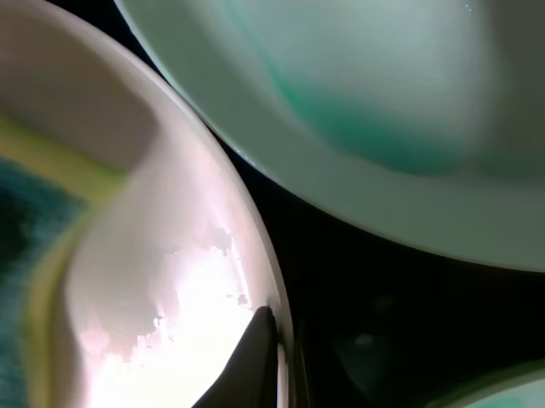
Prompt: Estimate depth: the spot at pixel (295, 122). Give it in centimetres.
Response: around 9 cm

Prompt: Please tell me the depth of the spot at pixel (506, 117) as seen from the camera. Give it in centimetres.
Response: around 8 cm

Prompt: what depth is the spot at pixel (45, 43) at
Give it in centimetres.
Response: around 9 cm

